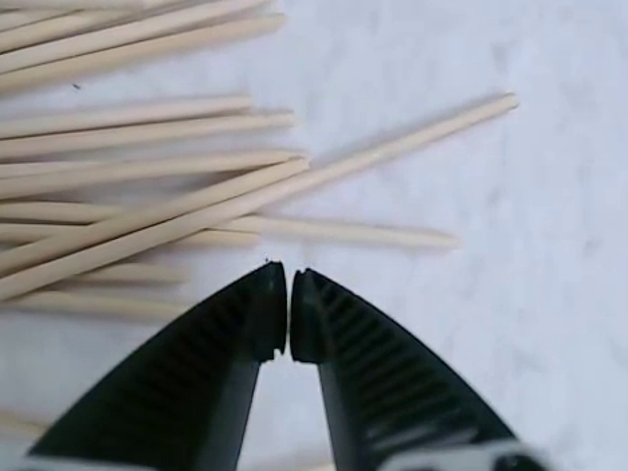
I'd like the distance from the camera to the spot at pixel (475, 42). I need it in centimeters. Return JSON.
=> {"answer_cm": 20.2}
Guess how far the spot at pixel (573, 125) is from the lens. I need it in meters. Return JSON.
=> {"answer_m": 0.202}
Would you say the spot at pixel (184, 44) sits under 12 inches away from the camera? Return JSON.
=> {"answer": true}
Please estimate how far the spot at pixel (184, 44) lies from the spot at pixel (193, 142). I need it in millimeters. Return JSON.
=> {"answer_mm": 31}
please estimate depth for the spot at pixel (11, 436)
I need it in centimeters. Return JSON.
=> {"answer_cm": 16.8}
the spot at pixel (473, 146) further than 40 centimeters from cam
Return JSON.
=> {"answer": false}
